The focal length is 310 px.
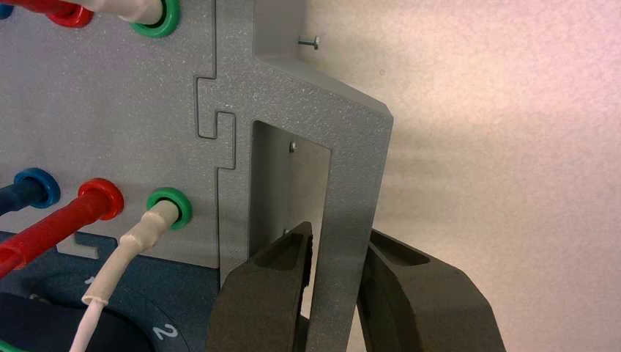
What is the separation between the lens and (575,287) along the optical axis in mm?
187

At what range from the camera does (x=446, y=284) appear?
77mm

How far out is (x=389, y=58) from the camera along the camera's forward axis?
0.514 ft

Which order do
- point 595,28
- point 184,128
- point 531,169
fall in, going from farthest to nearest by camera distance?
point 531,169, point 595,28, point 184,128

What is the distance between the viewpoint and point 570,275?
18.4 centimetres

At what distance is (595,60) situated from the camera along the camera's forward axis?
0.144m

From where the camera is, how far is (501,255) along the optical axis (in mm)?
186

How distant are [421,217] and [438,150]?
0.042 m

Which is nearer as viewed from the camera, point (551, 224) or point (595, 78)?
point (595, 78)

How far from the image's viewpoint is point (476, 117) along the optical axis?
0.161 meters

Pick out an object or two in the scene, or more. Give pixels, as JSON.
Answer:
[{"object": "grey side handle", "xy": [354, 192]}]

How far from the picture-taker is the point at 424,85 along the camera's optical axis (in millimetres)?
159

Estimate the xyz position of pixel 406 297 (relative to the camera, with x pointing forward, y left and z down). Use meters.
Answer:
(0.072, -0.023, 0.029)

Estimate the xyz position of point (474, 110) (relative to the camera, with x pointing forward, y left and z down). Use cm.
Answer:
(16.0, -8.5, -3.3)

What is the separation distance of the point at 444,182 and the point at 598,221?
3.39 inches

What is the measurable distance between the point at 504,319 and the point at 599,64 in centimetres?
15.8

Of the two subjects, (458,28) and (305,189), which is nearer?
(458,28)

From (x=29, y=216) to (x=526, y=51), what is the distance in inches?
8.74
